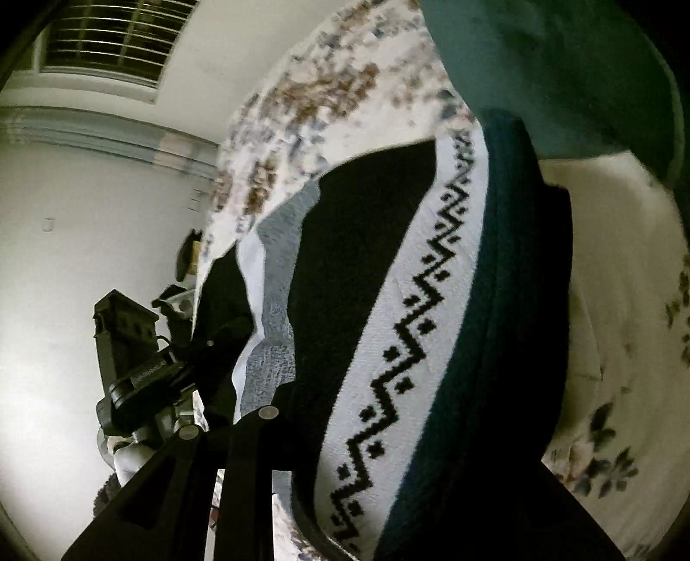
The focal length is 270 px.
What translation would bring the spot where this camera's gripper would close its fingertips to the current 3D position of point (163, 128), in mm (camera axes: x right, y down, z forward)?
(-1140, -1103, 1056)

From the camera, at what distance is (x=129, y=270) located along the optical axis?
1418 mm

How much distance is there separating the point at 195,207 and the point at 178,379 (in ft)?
6.35

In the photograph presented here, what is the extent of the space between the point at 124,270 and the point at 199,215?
69.2 centimetres

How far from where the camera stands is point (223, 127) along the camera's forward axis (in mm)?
1308

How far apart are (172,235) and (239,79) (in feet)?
3.81

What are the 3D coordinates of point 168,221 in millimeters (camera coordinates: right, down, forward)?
(-1223, -520, 1571)

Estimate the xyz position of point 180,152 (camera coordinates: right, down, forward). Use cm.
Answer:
(-104.2, -91.9, 133.2)

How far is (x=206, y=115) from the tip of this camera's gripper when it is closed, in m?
1.72

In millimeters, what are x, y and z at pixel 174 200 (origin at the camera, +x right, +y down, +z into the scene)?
(-1187, -671, 1573)

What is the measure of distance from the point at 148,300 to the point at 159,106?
131.4 centimetres

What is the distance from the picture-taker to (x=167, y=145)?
125.2 cm

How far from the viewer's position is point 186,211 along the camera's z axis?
165.2cm

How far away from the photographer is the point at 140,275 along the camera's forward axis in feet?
4.87

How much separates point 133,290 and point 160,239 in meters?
0.41

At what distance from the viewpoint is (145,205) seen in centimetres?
142.3

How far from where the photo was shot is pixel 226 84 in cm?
96.7

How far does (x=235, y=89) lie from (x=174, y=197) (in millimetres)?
928

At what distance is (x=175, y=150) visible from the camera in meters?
1.31

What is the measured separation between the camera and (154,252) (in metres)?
1.54
